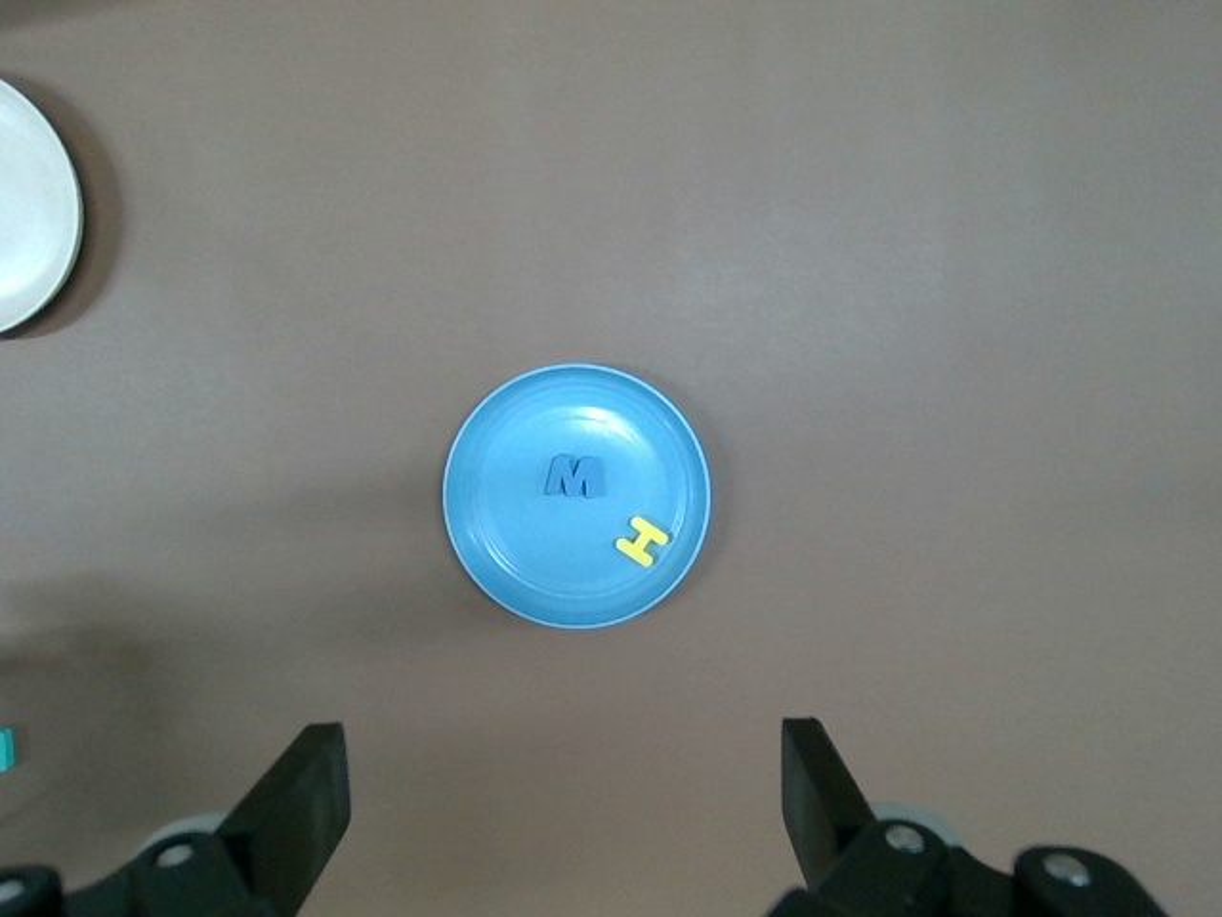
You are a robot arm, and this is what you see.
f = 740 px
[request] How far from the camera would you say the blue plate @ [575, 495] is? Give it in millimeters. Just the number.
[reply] 561
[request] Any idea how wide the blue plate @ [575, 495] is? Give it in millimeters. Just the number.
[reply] 197
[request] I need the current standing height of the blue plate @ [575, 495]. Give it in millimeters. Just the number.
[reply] 18
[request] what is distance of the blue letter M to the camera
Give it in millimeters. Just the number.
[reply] 558
